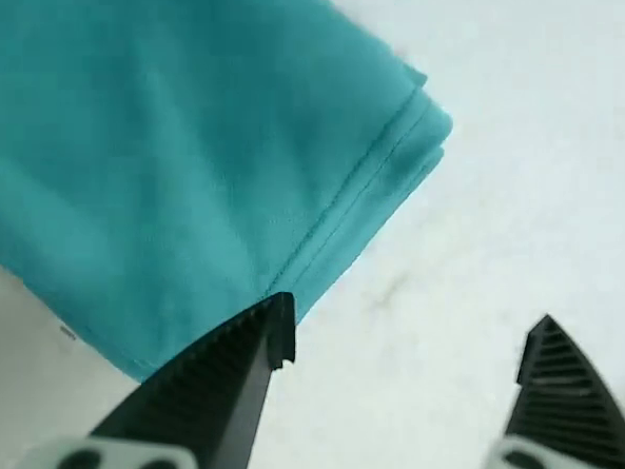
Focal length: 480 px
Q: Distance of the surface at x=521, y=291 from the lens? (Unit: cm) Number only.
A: 20.7
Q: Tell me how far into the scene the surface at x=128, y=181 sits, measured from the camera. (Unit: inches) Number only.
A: 7.2
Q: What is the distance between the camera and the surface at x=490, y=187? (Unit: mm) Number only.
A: 201
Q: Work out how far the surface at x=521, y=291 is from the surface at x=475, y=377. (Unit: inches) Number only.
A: 1.6
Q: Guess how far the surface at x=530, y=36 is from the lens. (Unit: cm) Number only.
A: 19.6
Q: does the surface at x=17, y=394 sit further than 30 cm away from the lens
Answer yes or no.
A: No
